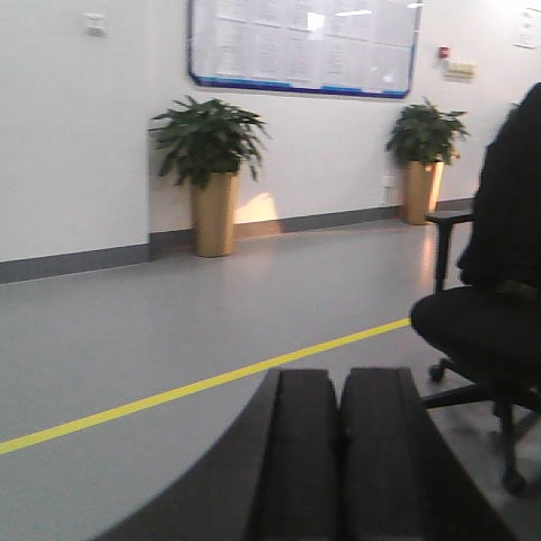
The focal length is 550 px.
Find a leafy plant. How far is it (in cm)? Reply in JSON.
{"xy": [207, 138], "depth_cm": 325.8}
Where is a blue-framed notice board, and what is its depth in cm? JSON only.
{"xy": [349, 47], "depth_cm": 396.8}
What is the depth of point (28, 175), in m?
2.788
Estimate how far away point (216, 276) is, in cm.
285.9
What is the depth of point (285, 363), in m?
2.080
